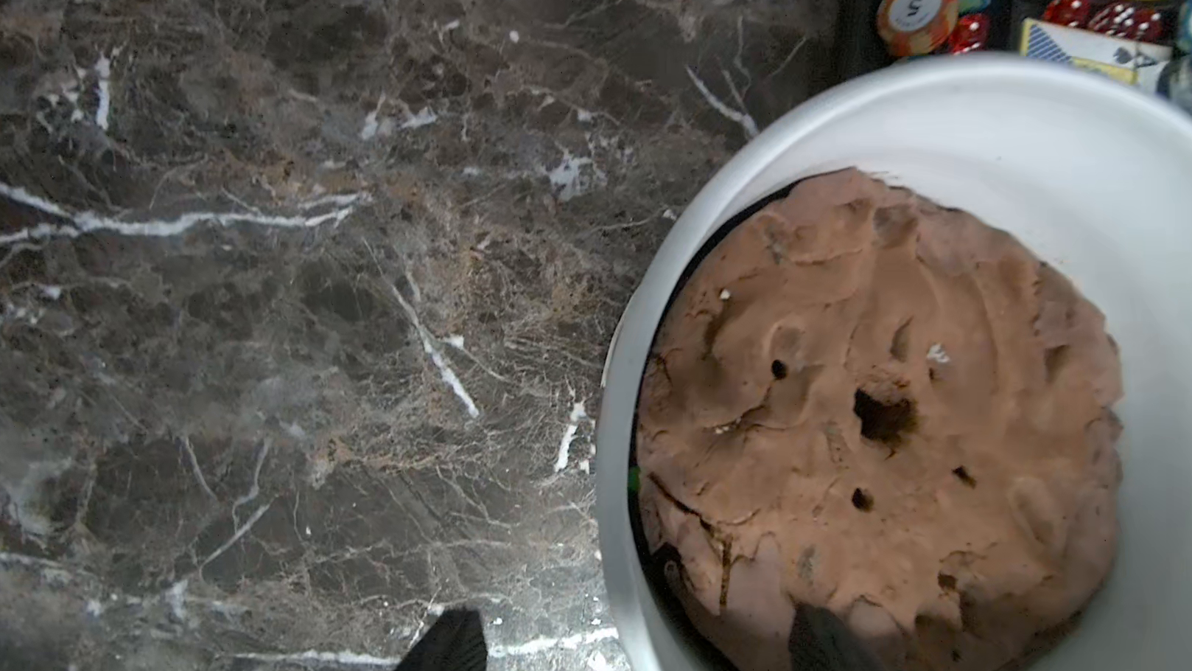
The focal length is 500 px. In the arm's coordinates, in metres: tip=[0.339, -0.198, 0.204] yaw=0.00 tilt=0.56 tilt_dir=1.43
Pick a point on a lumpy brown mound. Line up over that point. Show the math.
Lumpy brown mound: at (880, 425)
Going straight down, the gripper lands at: (629, 592)
Gap right in the picture ~ 0.093 m
Gap up in the picture ~ 0.032 m
Picture right, in the arm's axes = (cos(yaw), sin(yaw)) = (cos(0.00), sin(0.00)) = (1.000, 0.000)
Picture up, in the arm's axes = (-sin(yaw), cos(yaw)) = (0.000, 1.000)
Move = gap right * picture right + gap up * picture up = 0.093 * (1.000, 0.000) + 0.032 * (0.000, 1.000) = (0.093, 0.032) m
New position = tip + move = (0.339, -0.198) + (0.093, 0.032) = (0.432, -0.166) m
Distance to move = sqrt(0.093**2 + 0.032**2) = 0.098 m
Lined up before the move (within 0.02 m)? 0.098 >= 0.02, so no
